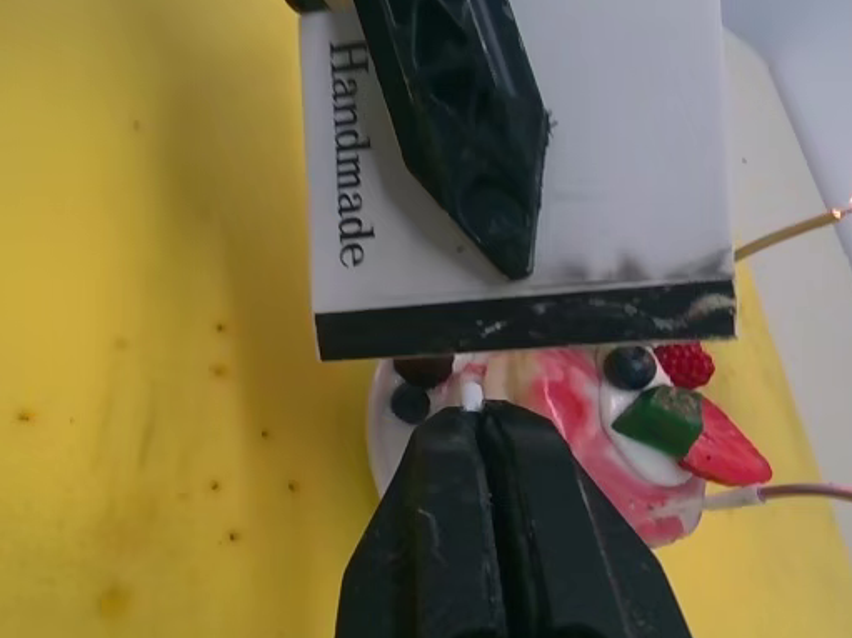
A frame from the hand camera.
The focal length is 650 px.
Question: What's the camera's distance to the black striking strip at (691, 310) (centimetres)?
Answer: Around 12cm.

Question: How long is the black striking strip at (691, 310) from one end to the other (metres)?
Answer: Around 0.08m.

